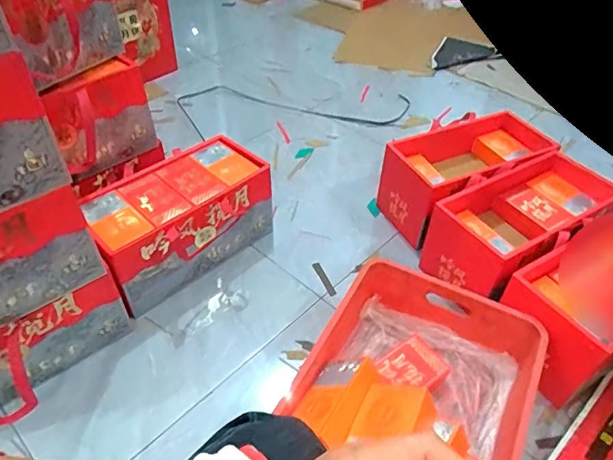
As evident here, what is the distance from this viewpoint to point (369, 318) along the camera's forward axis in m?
0.997

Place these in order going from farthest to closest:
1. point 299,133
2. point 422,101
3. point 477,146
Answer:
point 422,101, point 299,133, point 477,146

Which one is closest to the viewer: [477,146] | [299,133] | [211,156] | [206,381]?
[206,381]

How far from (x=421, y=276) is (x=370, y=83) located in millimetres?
1209

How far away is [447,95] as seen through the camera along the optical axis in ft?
6.087

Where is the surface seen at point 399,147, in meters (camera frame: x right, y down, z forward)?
(0.239, -0.211, 1.190)

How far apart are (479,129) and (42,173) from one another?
110.0cm

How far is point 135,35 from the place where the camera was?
1.885 meters

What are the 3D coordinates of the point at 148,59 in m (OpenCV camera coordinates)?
(-0.656, -0.707, 1.939)

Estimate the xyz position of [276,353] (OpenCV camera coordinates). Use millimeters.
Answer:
(-62, 253, 954)

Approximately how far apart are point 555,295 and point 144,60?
68.67 inches

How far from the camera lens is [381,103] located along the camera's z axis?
183.6 cm

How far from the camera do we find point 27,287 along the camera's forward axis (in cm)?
75.1

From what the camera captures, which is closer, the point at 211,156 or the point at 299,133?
the point at 211,156

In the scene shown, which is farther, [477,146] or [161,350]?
[477,146]

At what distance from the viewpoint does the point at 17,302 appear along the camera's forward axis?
0.752 m

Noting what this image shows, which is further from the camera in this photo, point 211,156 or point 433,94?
point 433,94

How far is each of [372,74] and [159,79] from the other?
91.6cm

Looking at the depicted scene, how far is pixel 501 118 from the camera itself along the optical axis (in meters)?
1.303

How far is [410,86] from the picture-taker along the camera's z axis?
1.898m

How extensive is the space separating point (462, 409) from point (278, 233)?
1.984 feet

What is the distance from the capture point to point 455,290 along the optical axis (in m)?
0.904

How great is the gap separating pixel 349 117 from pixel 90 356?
1213mm
